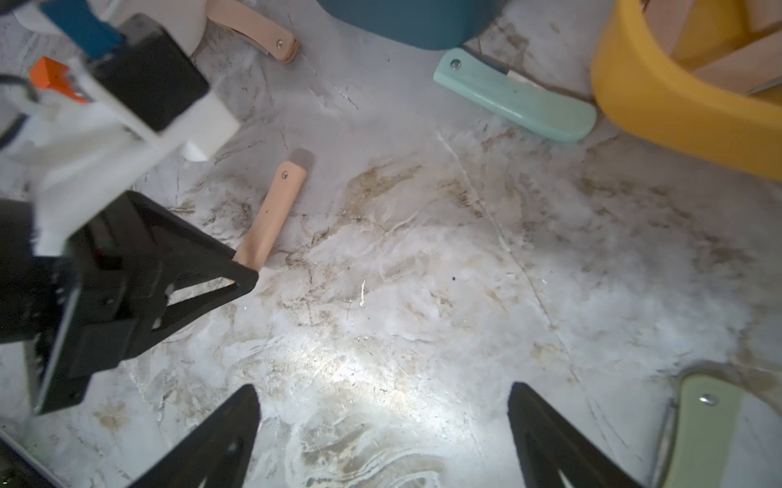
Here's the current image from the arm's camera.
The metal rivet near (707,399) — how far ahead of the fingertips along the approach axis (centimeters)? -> 3.0 cm forward.
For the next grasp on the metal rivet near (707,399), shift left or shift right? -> Right, I think.
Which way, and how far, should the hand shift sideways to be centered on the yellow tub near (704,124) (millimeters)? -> Approximately 124 mm to the right.
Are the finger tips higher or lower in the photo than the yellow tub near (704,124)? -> The finger tips are lower in the photo.
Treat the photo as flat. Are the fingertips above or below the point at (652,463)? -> In the photo, the fingertips are above the point at (652,463).
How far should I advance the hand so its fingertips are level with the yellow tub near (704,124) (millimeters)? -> 54 mm from the fingertips.
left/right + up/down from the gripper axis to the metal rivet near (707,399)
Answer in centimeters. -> The gripper should go 16.2 cm to the right and 4.0 cm down.
